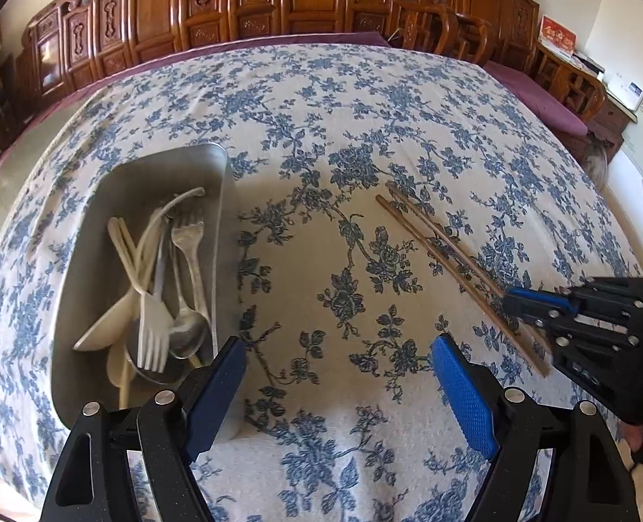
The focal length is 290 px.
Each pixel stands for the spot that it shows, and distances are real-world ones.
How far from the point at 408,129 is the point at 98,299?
1.187 ft

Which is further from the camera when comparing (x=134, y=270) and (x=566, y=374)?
(x=134, y=270)

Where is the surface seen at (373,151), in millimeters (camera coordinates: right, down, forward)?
(53, -114, 278)

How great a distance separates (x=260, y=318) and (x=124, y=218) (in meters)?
0.16

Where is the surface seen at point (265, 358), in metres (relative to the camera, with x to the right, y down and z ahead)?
(-0.036, 0.061, 0.169)

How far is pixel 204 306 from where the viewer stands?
0.581ft

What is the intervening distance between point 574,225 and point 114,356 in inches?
18.10

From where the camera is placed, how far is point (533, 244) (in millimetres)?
222

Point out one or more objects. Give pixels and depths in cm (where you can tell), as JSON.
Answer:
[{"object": "tablecloth", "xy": [341, 135], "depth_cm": 29.2}, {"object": "metal tray", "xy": [87, 222]}]

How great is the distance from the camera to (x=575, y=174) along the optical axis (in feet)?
0.99

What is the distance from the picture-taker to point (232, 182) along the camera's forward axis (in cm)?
20.3

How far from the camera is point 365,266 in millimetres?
206

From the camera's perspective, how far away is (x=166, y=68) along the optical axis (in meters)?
0.46

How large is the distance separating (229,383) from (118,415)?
0.05 meters

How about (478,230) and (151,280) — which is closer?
(151,280)

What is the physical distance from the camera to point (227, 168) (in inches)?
7.23

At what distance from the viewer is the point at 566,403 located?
14.2cm

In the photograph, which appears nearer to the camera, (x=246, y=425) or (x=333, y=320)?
(x=246, y=425)
